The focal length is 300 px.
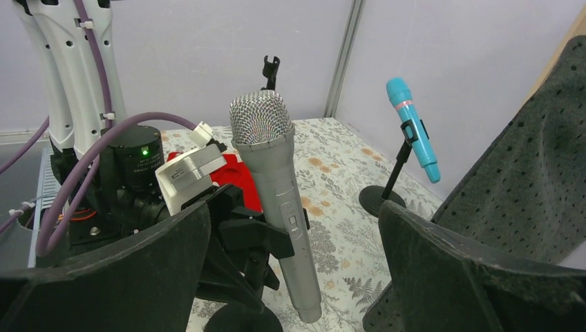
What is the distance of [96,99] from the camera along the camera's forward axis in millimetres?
332

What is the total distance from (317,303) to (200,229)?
0.694 ft

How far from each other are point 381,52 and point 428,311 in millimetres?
923

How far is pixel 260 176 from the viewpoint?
235 mm

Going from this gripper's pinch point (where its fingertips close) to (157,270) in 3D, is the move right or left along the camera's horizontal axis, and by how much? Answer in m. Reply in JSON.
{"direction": "left", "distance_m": 0.042}

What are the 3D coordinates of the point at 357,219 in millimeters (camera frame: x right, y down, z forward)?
(135, 109, 654)

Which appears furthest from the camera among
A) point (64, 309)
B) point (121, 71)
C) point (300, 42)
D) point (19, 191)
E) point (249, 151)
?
point (300, 42)

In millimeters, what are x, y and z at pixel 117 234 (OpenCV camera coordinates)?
(-298, 109, 497)

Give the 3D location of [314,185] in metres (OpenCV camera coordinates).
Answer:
(0.046, 0.039, 0.726)

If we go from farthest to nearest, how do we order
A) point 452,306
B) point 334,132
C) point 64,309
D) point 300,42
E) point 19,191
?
point 334,132 → point 300,42 → point 19,191 → point 452,306 → point 64,309

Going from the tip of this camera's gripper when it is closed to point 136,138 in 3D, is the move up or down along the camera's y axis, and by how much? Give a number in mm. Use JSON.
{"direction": "up", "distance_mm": 50}

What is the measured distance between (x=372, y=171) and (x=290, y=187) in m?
0.628

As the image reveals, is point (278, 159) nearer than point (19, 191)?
Yes

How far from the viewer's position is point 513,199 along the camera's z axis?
30.7 cm

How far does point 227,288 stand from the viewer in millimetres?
299

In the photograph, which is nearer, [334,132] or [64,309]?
[64,309]

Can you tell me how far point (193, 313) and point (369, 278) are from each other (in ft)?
0.966

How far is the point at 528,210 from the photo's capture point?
323 millimetres

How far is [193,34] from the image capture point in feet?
2.494

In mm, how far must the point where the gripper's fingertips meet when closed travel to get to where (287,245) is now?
122

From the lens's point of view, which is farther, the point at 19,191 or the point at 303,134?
the point at 303,134

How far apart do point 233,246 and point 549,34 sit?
0.695 meters

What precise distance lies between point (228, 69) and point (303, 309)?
731 millimetres

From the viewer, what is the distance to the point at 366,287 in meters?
0.511

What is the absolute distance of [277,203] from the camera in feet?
0.804

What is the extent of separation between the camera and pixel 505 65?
2.072 ft

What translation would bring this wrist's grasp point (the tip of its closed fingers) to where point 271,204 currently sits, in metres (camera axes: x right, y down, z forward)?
(-0.019, 0.010, 0.097)
